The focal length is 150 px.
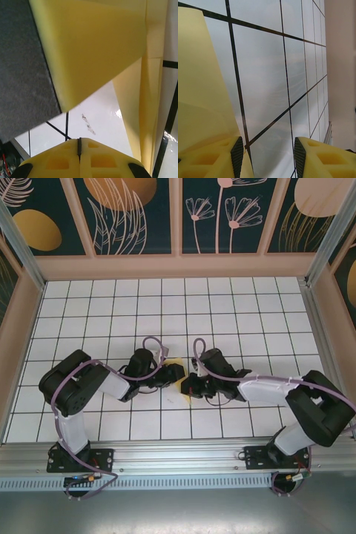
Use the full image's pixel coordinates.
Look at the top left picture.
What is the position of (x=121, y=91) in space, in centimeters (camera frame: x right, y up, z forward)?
(2.5, -0.2, 12.1)

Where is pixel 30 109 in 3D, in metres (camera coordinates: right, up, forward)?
(-0.018, -0.006, 0.046)

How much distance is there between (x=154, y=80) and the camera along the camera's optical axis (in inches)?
4.03

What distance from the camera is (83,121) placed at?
0.158 metres

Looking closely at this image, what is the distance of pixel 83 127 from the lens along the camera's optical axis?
159 mm

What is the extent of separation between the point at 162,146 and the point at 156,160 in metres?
0.013

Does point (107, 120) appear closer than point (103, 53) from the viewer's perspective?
No

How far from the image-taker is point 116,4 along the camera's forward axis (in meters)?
0.111

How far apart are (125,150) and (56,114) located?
99mm

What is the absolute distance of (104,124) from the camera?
5.51 inches

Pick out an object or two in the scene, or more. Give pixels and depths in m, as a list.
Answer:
- paper (151, 85): 0.104 m

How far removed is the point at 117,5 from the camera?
111mm

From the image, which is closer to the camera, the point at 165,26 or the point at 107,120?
the point at 165,26

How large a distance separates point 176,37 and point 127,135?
0.256 ft

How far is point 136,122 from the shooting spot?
117 mm

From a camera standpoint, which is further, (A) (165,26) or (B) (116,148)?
(B) (116,148)

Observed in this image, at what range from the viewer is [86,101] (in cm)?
15.1

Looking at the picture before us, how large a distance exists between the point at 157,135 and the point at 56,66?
9.5cm
